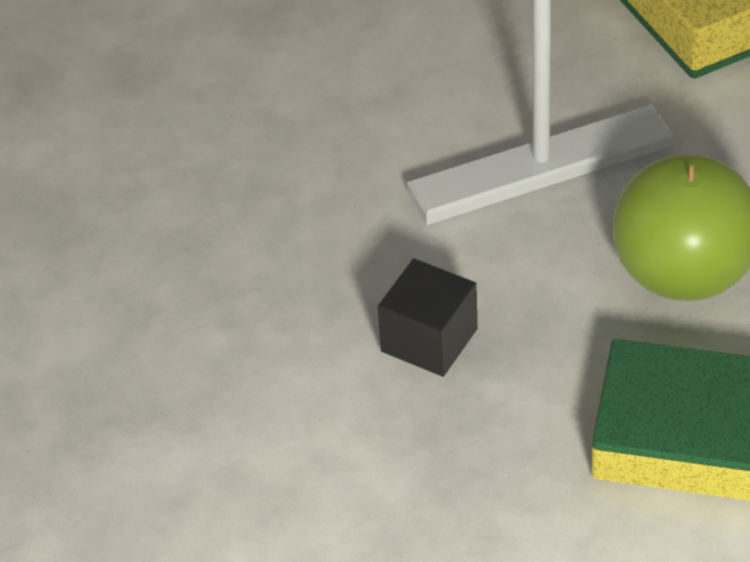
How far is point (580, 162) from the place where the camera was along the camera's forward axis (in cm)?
136.4

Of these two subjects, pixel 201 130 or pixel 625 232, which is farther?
pixel 201 130

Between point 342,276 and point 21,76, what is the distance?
27.2cm

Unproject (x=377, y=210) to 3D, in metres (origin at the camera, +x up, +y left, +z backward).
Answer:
(0.042, -0.001, -1.362)

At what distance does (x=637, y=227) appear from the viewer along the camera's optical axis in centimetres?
126.0

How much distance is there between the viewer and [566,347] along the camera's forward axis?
1.284 metres

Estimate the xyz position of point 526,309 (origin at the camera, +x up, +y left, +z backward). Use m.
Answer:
(-0.016, -0.086, -1.304)

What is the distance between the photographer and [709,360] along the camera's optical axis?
1231 mm

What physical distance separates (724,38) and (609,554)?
375 millimetres

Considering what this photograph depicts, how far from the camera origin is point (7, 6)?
1501 millimetres

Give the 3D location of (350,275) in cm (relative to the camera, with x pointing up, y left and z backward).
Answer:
(0.3, 1.4, -132.8)

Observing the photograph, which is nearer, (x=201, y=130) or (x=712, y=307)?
(x=712, y=307)

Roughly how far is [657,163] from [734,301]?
92mm

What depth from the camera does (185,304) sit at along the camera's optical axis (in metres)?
1.320

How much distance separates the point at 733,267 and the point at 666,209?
0.050 m

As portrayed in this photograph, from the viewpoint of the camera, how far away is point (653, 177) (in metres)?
1.268

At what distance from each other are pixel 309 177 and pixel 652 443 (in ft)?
0.983

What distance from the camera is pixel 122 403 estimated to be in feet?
4.177

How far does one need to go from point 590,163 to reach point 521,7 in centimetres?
15.6

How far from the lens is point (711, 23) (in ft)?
4.584
